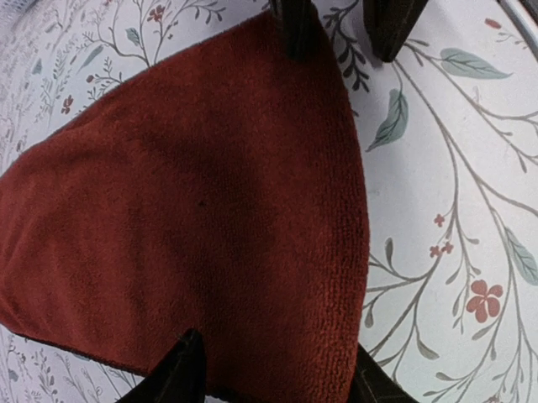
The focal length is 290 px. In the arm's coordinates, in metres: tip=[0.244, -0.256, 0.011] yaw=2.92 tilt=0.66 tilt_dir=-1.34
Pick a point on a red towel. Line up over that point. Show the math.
Red towel: at (198, 201)
Going straight down, the gripper lands at: (267, 342)
Offset right in the picture ≈ -0.028 m
Offset up in the picture ≈ 0.052 m
Picture right, in the arm's axes = (cos(yaw), sin(yaw)) = (cos(2.92), sin(2.92)) = (-0.976, 0.220)
Picture up, in the arm's axes = (-sin(yaw), cos(yaw)) = (-0.220, -0.976)
Move = offset right × picture right + offset up × picture up = -0.028 × (-0.976, 0.220) + 0.052 × (-0.220, -0.976) = (0.016, -0.057) m
New position = tip + move = (0.244, -0.256) + (0.016, -0.057) = (0.260, -0.313) m
Distance to move = √(0.016² + (-0.057)²) = 0.059 m
Lined up already (within 0.02 m)? 0.059 ≥ 0.02, so no
